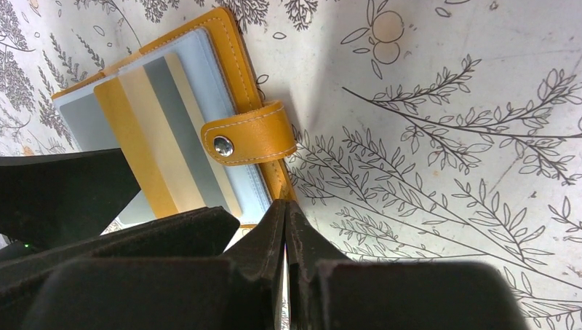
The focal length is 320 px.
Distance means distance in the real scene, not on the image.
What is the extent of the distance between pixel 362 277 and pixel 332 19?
0.099 meters

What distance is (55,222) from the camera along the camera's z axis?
0.519 ft

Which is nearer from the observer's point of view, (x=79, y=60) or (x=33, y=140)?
(x=79, y=60)

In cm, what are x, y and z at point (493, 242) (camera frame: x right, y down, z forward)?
(7.4, 2.8, 11.4)

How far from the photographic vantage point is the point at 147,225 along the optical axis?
0.096m

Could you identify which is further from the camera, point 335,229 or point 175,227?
point 335,229

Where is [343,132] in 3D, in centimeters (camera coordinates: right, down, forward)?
(2.1, -1.3, 12.5)

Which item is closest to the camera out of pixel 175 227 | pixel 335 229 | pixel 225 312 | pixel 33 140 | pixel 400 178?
pixel 225 312

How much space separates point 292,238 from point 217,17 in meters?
0.092

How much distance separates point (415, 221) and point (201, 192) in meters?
0.103

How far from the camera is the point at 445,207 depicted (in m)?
0.118

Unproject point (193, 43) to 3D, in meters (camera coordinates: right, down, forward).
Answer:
(-0.040, -0.050, 0.129)

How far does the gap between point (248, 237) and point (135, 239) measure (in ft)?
0.106

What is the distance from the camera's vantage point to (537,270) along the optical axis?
11.1 cm

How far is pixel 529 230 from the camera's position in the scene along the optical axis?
107 millimetres

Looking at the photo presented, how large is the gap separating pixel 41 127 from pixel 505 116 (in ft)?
1.018

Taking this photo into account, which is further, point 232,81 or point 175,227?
point 232,81

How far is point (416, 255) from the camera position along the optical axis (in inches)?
5.21

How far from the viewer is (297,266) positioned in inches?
2.89

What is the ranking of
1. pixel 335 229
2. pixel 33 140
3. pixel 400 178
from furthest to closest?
pixel 33 140 > pixel 335 229 > pixel 400 178

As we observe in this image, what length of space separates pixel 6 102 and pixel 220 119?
0.255m

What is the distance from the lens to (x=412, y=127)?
111 millimetres

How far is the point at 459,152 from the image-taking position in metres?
0.107
